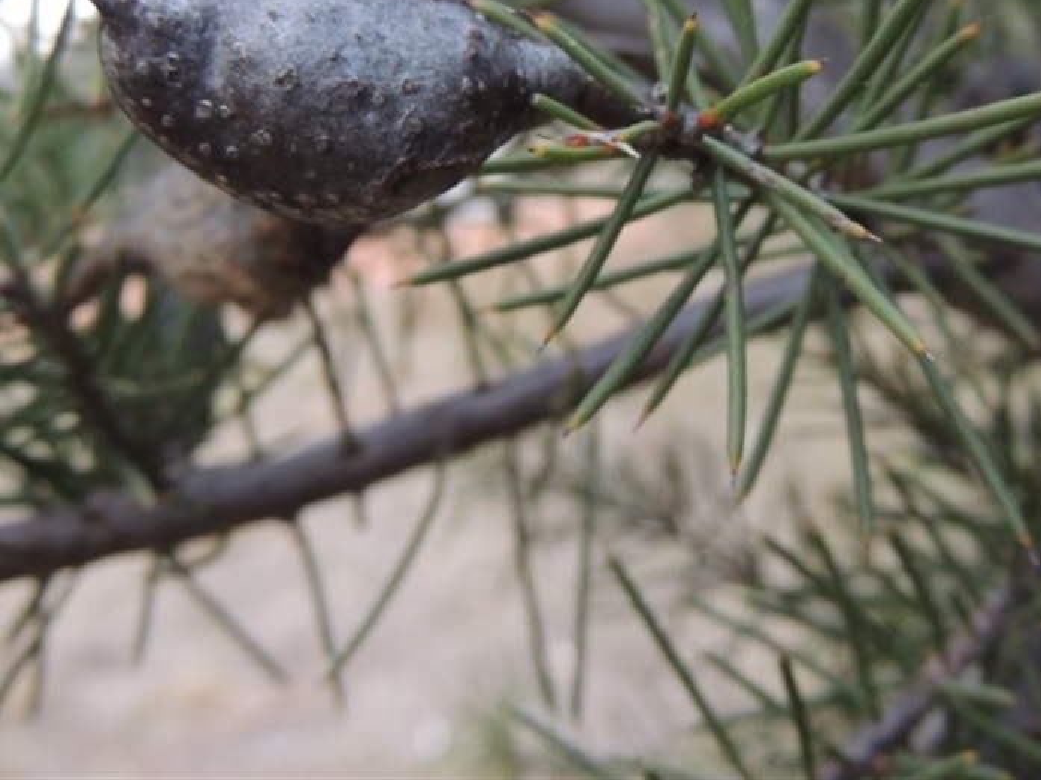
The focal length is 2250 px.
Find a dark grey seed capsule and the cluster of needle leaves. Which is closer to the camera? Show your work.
Dark grey seed capsule: pixel (330, 87), depth: about 12.3 cm
Cluster of needle leaves: pixel (792, 163), depth: about 15.5 cm
Compare the depths: 12.3 < 15.5
Closer to the camera: dark grey seed capsule
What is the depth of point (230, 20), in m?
0.123
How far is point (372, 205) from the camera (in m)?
0.125
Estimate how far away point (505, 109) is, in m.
0.132
